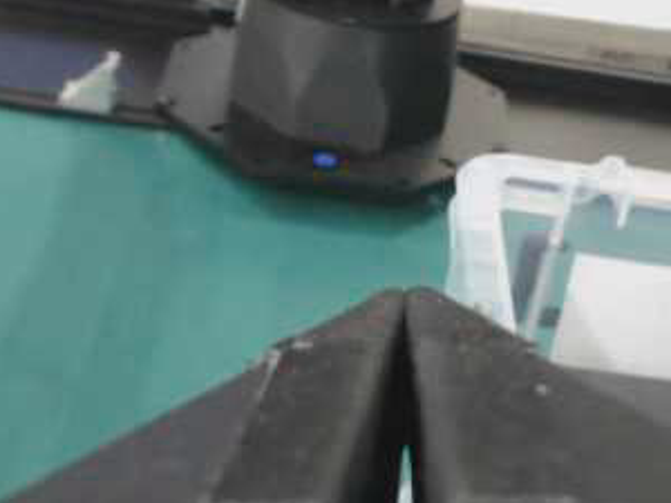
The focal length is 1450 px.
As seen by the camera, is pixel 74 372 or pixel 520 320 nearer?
pixel 520 320

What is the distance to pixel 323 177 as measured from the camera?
758 mm

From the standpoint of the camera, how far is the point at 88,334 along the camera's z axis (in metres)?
0.64

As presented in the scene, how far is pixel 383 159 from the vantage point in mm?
781

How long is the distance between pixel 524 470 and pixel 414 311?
0.153 feet

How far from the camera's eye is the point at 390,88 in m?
0.77

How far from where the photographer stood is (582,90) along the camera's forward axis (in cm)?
92.7

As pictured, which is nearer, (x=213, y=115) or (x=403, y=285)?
(x=403, y=285)

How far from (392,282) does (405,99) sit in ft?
0.39

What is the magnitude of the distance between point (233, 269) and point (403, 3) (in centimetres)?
18.1

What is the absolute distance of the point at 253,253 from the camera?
2.361 feet

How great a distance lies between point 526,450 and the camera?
0.10 meters

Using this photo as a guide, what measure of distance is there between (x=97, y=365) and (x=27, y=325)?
0.04 meters

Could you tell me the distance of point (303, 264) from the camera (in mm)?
716

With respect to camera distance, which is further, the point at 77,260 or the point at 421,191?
the point at 421,191

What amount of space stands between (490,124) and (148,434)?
74.8cm

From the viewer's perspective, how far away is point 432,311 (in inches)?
5.58

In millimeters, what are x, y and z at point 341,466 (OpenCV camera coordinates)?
(0, 15, 103)

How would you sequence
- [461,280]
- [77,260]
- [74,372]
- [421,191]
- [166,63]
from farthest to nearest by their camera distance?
[166,63]
[421,191]
[77,260]
[74,372]
[461,280]

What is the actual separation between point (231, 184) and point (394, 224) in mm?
89

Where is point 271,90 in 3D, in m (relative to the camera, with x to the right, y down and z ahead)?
(-0.034, -0.086, 0.785)

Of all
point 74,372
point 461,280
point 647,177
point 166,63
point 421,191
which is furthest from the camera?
point 166,63

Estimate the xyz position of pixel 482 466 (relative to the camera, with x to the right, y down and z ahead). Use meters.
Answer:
(0.010, 0.015, 0.098)
